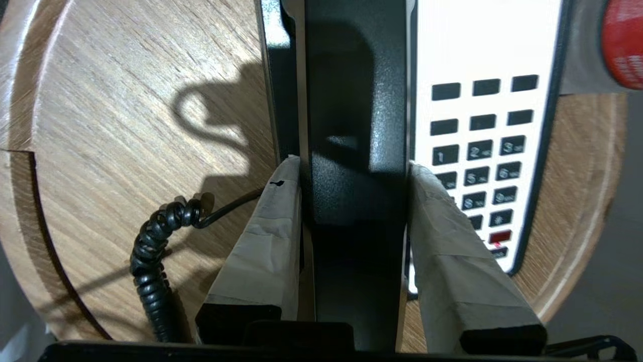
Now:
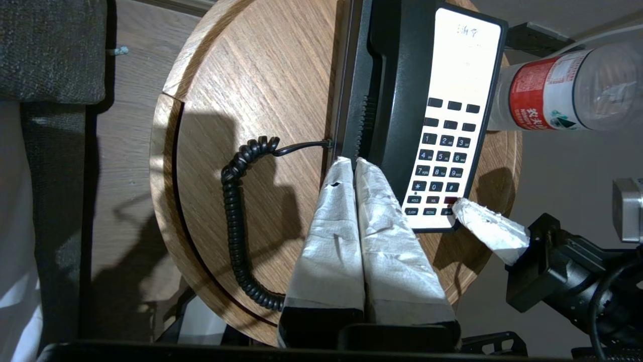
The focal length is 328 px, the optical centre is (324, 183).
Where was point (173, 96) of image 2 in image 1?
[6, 149]
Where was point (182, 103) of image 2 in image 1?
[29, 153]
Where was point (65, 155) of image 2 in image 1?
hidden
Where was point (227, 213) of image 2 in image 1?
[139, 299]
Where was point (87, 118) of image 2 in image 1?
hidden
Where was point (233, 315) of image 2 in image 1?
out of view
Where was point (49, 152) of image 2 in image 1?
hidden
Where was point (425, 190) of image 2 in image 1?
hidden
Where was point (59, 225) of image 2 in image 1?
hidden
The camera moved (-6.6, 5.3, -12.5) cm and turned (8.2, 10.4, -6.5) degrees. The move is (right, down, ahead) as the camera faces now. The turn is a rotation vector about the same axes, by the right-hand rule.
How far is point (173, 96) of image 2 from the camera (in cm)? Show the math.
In image 1: (6, 149)
Lens distortion: small
Corrected for the turn = (6, 149) rotated by (-8.2, -10.4, 6.5) degrees = (-124, 146)
Shift in x = -124 - 173 = -297 px
Pixels from centre = -124 - 324 = -448 px
Depth = (focal length × move right - pixels from centre × move ahead) / shift = (328 × (-6.6) - (-448) × (-12.5)) / (-297) = (-2164.8 - 5600) / (-297) = -7764.8 / (-297) = 26.1 cm
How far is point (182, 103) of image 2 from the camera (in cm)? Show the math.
In image 1: (29, 153)
Lens distortion: small
Corrected for the turn = (29, 153) rotated by (-8.2, -10.4, 6.5) degrees = (-92, 155)
Shift in x = -92 - 182 = -274 px
Pixels from centre = -92 - 324 = -416 px
Depth = (focal length × move right - pixels from centre × move ahead) / shift = (328 × (-6.6) - (-416) × (-12.5)) / (-274) = (-2164.8 - 5200) / (-274) = -7364.8 / (-274) = 26.9 cm
